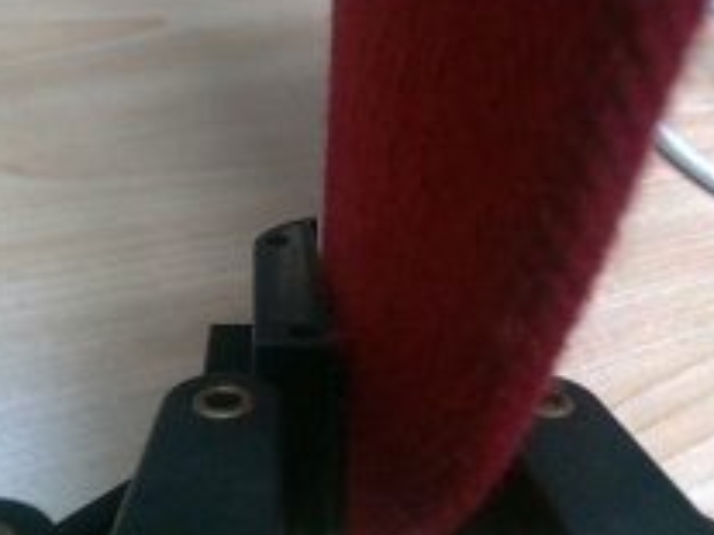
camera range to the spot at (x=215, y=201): 0.190 m
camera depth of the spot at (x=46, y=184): 0.179 m
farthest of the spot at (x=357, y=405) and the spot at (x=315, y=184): The spot at (x=315, y=184)
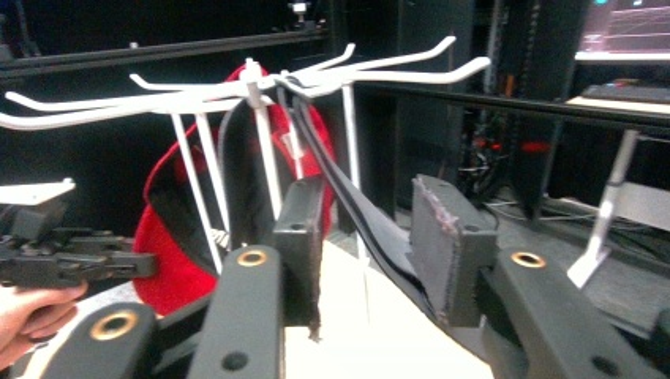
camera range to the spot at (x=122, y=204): 1.144 m
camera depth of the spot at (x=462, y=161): 1.653 m
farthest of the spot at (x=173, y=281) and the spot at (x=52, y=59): The spot at (x=52, y=59)
